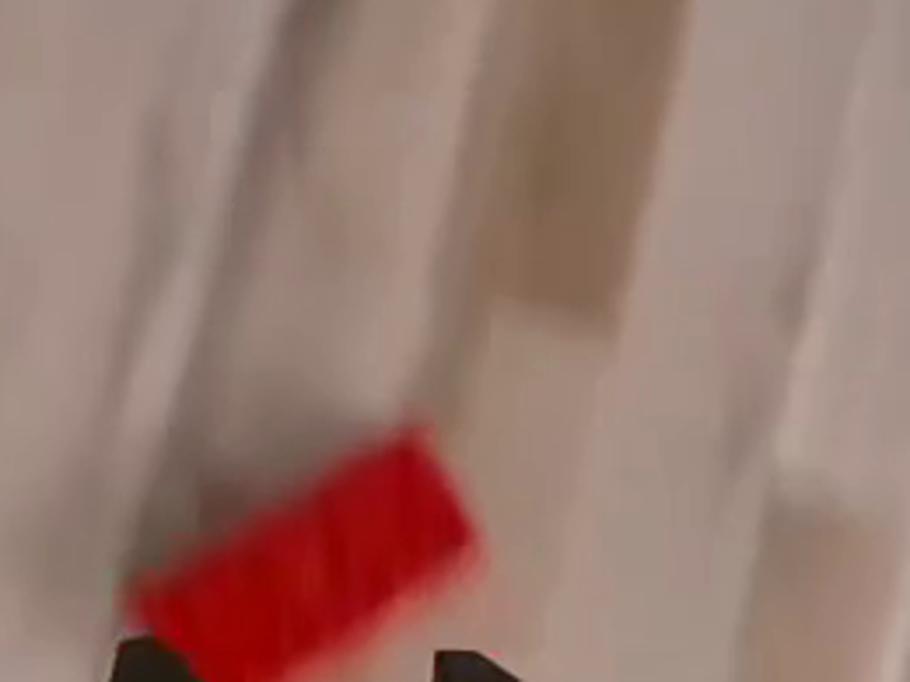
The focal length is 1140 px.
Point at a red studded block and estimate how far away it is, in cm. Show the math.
Pixel: (288, 596)
Endpoints: (272, 513), (353, 648)
Span in the image = √((353 − 272)² + (648 − 513)²) = 157 px
Physical span ≈ 3.1 cm
Distance from the camera = focal length × physical span / span in the image = 1140 × 3.1 / 157 = 22.5 cm
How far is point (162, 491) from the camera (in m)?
0.225
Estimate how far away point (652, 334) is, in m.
0.249
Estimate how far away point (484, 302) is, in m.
0.241
